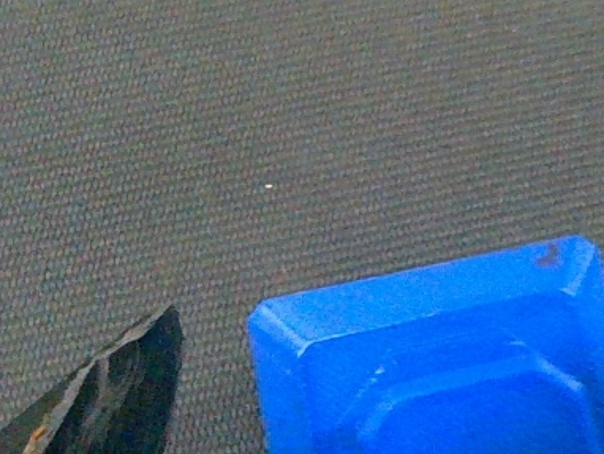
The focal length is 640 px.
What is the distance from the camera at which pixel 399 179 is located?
156 mm

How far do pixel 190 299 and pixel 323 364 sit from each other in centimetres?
7.9

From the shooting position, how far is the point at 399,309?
0.08 m

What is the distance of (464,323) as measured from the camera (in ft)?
0.27

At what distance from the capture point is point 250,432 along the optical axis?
0.15m

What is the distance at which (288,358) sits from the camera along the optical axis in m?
0.08

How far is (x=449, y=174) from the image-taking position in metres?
0.15

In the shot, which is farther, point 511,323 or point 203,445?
point 203,445

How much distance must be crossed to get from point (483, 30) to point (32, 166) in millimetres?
119

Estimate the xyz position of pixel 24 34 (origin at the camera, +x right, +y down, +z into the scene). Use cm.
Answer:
(-7.2, -5.1, 17.7)

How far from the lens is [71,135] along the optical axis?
0.554 ft

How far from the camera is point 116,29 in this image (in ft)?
0.57

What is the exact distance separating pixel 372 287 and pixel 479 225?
72mm

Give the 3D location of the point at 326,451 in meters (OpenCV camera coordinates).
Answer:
(0.003, 0.028, 0.082)

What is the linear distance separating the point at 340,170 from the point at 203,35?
53 mm

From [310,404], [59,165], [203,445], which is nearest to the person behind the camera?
[310,404]

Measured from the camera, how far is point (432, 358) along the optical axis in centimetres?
8.5

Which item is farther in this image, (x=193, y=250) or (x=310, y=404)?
(x=193, y=250)

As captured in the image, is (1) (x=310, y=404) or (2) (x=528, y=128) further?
(2) (x=528, y=128)

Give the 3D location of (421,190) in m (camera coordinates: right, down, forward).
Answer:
(0.029, -0.009, 0.154)

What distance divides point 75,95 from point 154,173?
31mm

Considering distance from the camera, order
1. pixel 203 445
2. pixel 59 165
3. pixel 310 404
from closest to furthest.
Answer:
1. pixel 310 404
2. pixel 203 445
3. pixel 59 165

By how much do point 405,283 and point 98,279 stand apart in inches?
3.77
